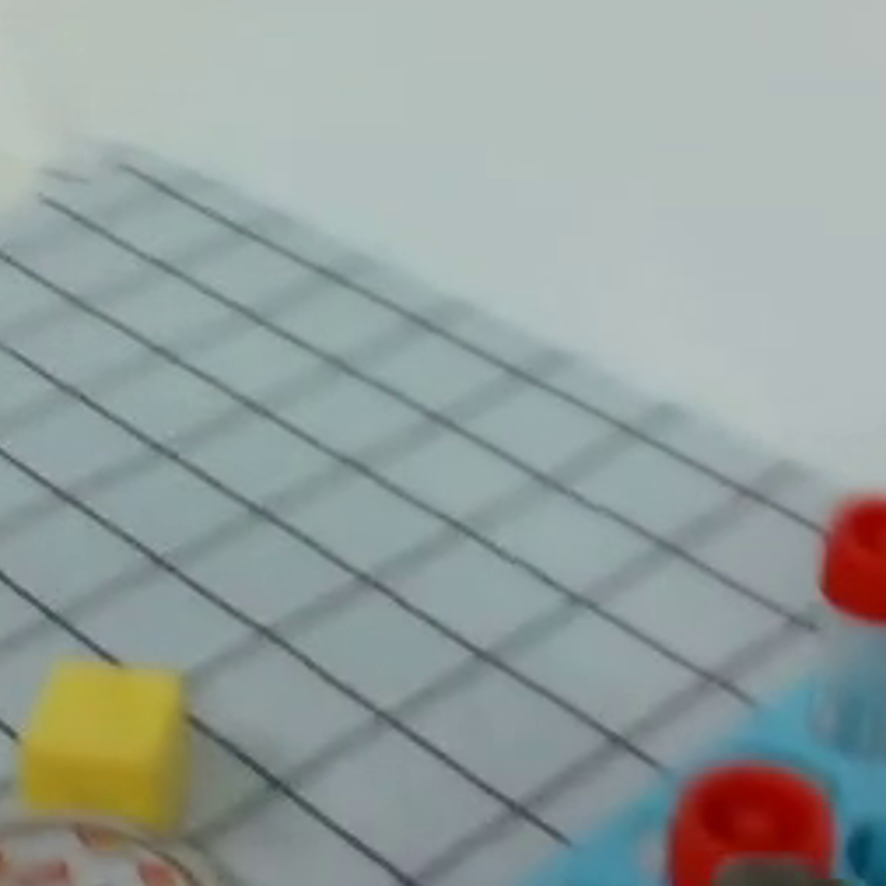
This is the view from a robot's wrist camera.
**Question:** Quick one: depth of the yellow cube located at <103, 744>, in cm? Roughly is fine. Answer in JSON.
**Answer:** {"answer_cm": 51}

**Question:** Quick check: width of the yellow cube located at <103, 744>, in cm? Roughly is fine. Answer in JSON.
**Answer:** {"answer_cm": 4}

